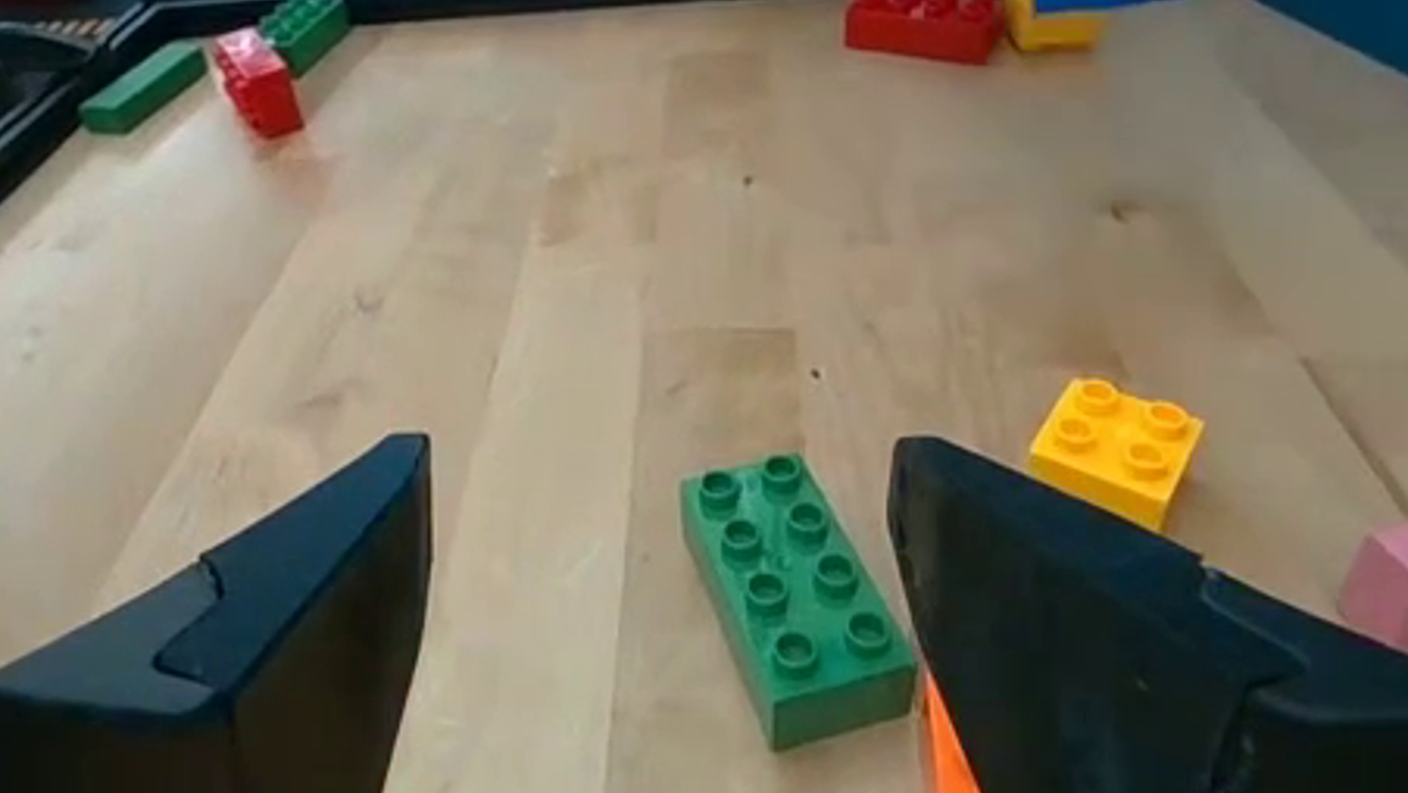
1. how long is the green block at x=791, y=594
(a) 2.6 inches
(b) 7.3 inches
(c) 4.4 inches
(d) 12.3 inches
a
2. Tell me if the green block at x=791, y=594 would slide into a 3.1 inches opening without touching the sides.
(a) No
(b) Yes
b
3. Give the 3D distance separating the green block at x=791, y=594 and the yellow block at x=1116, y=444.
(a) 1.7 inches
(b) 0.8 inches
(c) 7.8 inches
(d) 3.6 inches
d
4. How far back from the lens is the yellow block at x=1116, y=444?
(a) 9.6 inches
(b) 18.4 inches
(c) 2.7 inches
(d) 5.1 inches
a
